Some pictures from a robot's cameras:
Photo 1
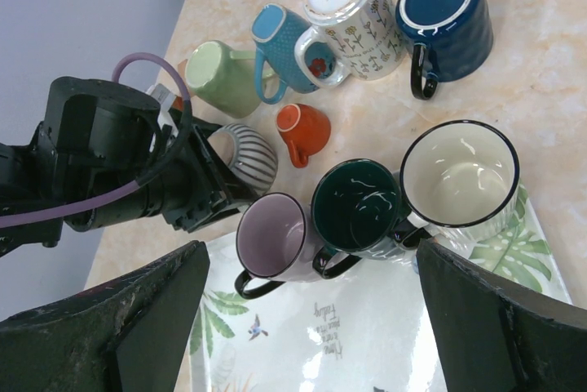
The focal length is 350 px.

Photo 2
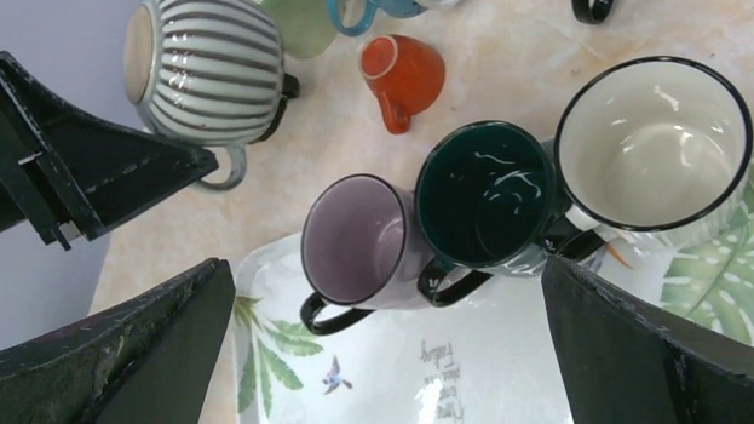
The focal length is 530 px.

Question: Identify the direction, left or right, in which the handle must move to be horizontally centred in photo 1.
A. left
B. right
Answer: A.

